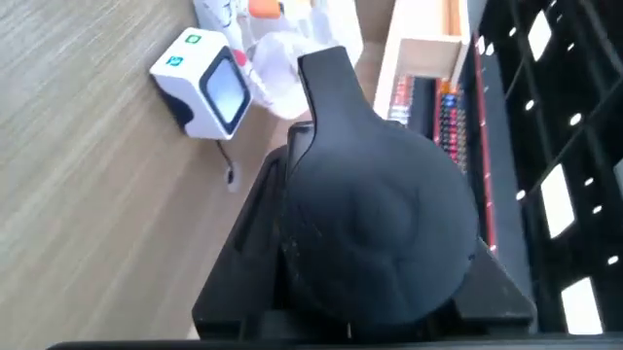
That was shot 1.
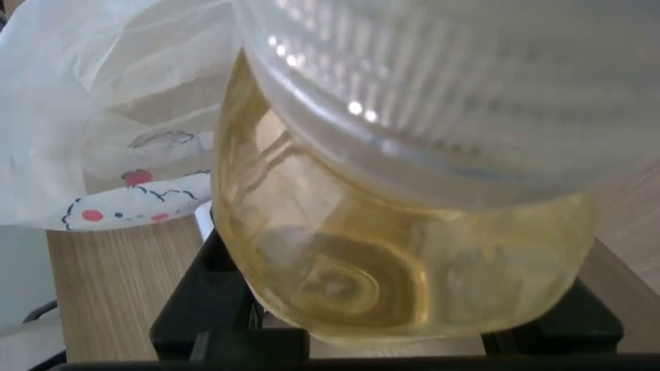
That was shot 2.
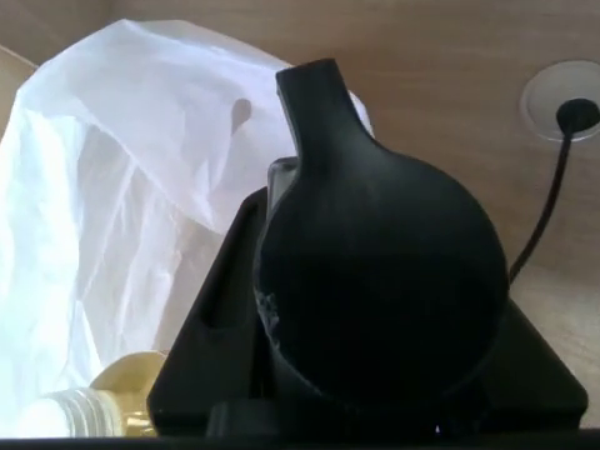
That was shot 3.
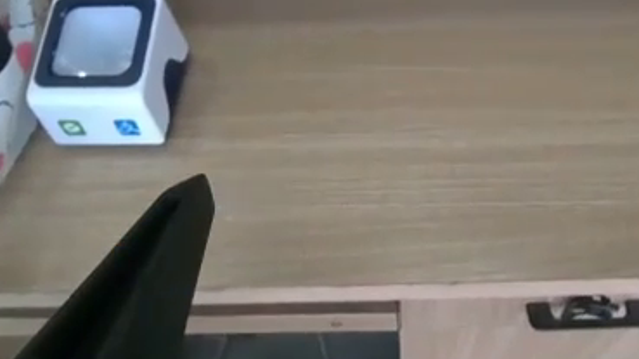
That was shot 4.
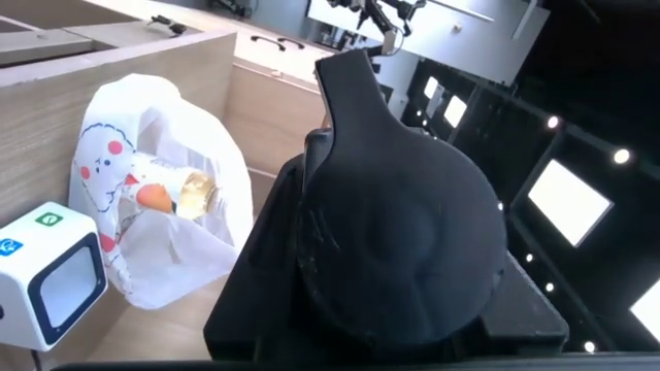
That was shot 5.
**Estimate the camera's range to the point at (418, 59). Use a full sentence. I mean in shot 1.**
From where the picture was taken, the point at (418, 59) is about 0.913 meters away.

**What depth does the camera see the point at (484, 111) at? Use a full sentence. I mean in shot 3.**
The point at (484, 111) is at a depth of 0.286 meters.

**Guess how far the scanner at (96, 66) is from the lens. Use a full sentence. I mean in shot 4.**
By my estimate, the scanner at (96, 66) is 0.442 meters from the camera.

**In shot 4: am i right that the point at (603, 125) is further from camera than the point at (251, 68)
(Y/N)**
N

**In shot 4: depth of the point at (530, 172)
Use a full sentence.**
Measured from the camera, the point at (530, 172) is 0.407 meters away.

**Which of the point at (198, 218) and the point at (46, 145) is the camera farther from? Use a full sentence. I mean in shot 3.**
Of the point at (198, 218) and the point at (46, 145), the more distant from the viewpoint is the point at (198, 218).

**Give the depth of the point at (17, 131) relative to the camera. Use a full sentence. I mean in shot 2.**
The photo places the point at (17, 131) at a depth of 0.285 meters.

